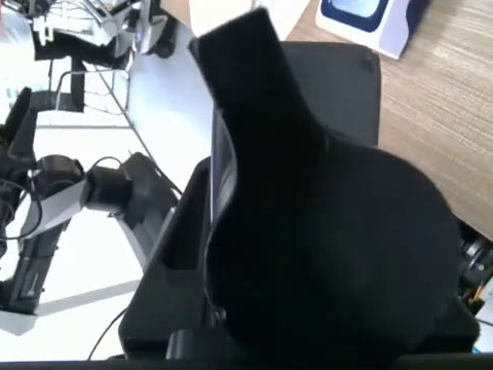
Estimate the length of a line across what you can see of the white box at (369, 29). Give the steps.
Actual size ≈ 8.8 cm
Edges: (325, 29), (415, 29)
Size in the image = 415 - 325 = 90 px
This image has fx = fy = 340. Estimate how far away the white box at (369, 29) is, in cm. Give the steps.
Depth = focal length × actual size / size in the image = 340 × 8.8 / 90 = 33.2 cm
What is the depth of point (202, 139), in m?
2.045
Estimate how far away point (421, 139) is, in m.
0.333
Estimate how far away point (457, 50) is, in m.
0.303
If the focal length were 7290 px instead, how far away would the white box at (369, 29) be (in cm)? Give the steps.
Depth = focal length × actual size / size in the image = 7290 × 8.8 / 90 = 712.8 cm
